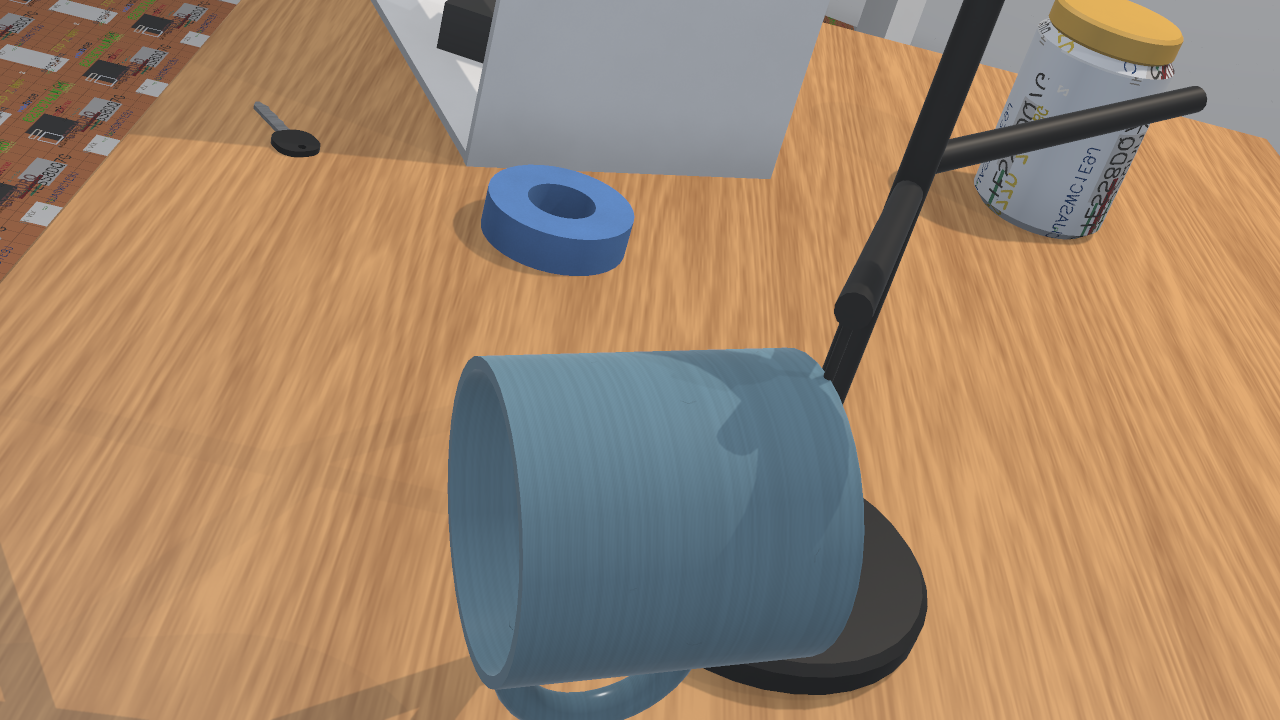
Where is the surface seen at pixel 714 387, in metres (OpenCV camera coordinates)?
(0.017, 0.006, 0.321)

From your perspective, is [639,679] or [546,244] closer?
[639,679]

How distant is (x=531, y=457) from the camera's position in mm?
297

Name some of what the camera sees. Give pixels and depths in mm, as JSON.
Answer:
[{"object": "key", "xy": [288, 137], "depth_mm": 678}, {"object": "jar", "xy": [1069, 79], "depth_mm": 763}]

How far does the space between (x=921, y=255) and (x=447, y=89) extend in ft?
0.870

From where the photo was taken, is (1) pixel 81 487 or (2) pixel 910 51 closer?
(1) pixel 81 487

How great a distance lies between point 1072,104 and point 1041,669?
374mm

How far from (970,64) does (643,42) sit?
12.93 inches

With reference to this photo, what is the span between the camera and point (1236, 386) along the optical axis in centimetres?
71.6

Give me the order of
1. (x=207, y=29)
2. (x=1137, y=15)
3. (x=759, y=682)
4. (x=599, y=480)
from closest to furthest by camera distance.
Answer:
(x=599, y=480)
(x=759, y=682)
(x=1137, y=15)
(x=207, y=29)

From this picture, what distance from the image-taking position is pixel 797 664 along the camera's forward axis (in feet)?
1.478

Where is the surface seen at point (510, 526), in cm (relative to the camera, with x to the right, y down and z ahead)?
(-3.3, 4.2, 36.6)

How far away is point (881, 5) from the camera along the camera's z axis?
2424mm

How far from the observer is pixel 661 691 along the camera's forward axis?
0.375 m

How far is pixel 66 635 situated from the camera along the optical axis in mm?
406

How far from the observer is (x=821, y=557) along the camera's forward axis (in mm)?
316

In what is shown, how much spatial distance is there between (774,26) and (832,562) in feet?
1.514

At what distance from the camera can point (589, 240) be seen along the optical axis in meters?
0.635
